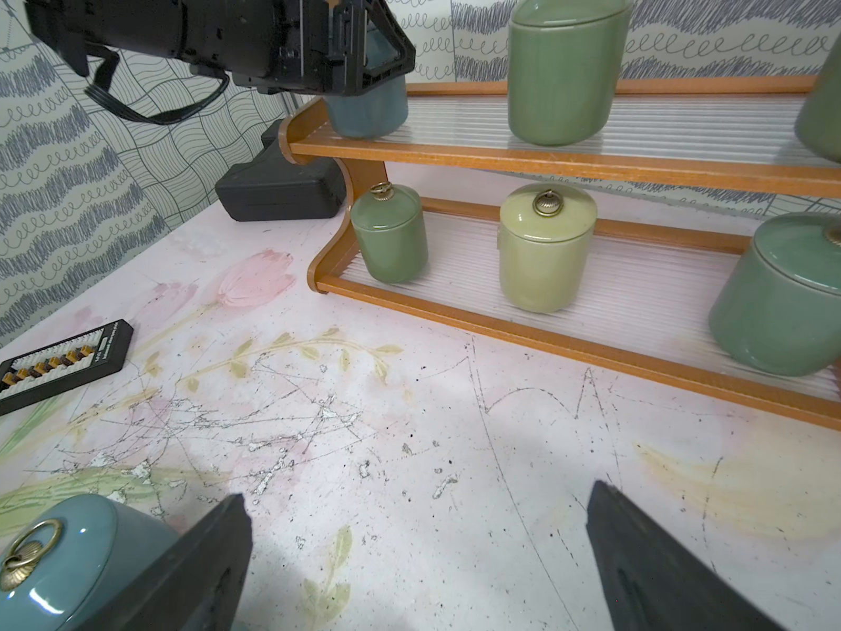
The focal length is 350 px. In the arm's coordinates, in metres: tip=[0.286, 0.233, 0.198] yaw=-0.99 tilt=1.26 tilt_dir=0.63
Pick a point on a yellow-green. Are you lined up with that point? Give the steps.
Yellow-green: pixel (545, 250)
Going straight down, the gripper lands at: (458, 617)
Error right in the image ≈ 0.092 m
Error up in the image ≈ 0.205 m
Image right, in the arm's axes = (cos(yaw), sin(yaw)) = (cos(-0.99), sin(-0.99)) = (0.549, -0.836)
Image up, in the arm's axes = (-sin(yaw), cos(yaw)) = (0.836, 0.549)
Move = error right × image right + error up × image up = 0.092 × (0.549, -0.836) + 0.205 × (0.836, 0.549) = (0.222, 0.036) m
Goal = tip + move = (0.286, 0.233) + (0.222, 0.036) = (0.508, 0.269) m
Distance to move = √(0.222² + 0.036²) = 0.225 m
Lined up (within 0.02 m)? 0.225 ≥ 0.02, so no
